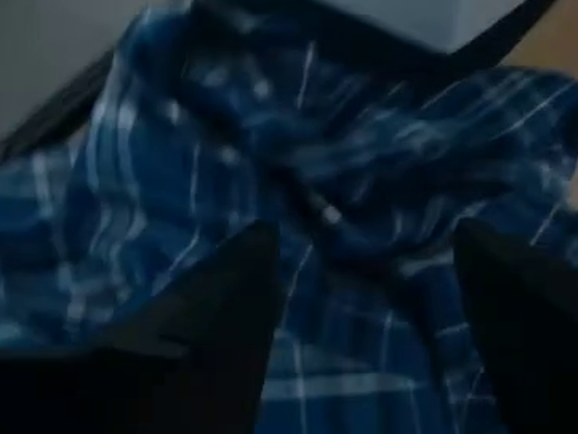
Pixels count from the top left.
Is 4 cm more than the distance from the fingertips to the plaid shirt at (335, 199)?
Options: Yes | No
No

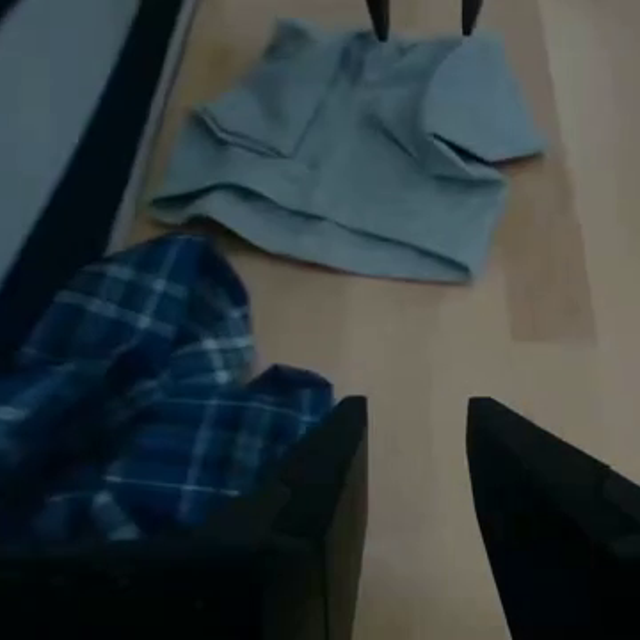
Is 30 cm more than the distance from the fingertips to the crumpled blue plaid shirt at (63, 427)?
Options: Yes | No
Yes

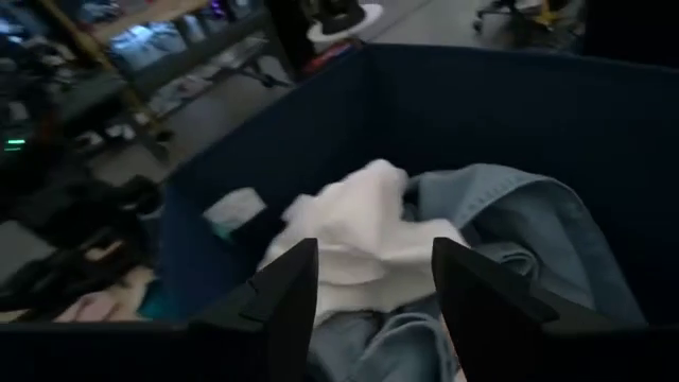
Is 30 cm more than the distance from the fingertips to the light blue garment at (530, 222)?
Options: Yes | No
Yes

